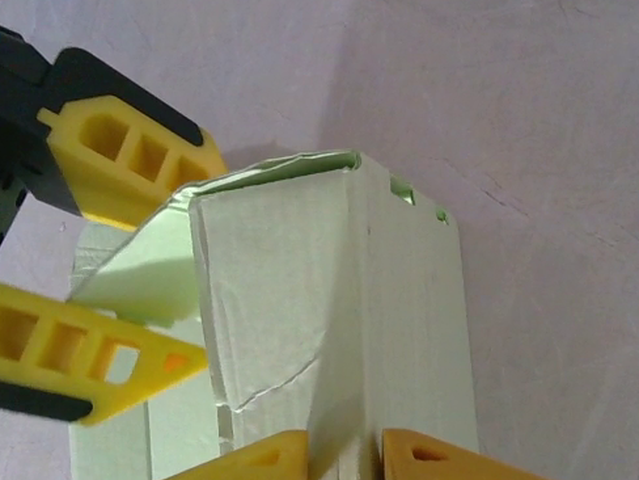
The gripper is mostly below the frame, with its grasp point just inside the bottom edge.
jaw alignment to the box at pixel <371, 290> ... 4 mm right / 28 mm up
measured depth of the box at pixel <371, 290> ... 92 mm
